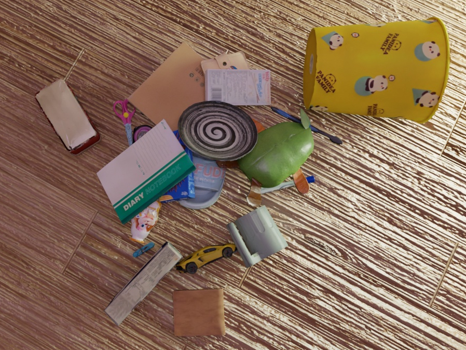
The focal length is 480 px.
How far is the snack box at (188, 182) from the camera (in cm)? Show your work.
Opposite edges: (178, 131), (162, 202)
True size parallel to the image plane ~ 16.4 cm
Apparent size = sqrt((178 - 162)**2 + (202 - 131)**2) = 73 px
Depth = focal length * true size / apparent size = 480 * 16.4 / 73 = 107.8 cm
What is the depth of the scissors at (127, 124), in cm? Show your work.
Opposite edges: (114, 102), (133, 143)
True size parallel to the image plane ~ 10.8 cm
Apparent size = sqrt((133 - 114)**2 + (143 - 102)**2) = 45 px
Depth = focal length * true size / apparent size = 480 * 10.8 / 45 = 115.2 cm
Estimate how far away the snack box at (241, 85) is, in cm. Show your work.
Opposite edges: (205, 87), (270, 87)
True size parallel to the image plane ~ 15.6 cm
Apparent size = 270 - 205 = 65 px
Depth = focal length * true size / apparent size = 480 * 15.6 / 65 = 115.2 cm
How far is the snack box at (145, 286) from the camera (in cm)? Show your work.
Opposite edges: (175, 248), (110, 317)
True size parallel to the image plane ~ 20.1 cm
Apparent size = sqrt((175 - 110)**2 + (317 - 248)**2) = 95 px
Depth = focal length * true size / apparent size = 480 * 20.1 / 95 = 101.6 cm
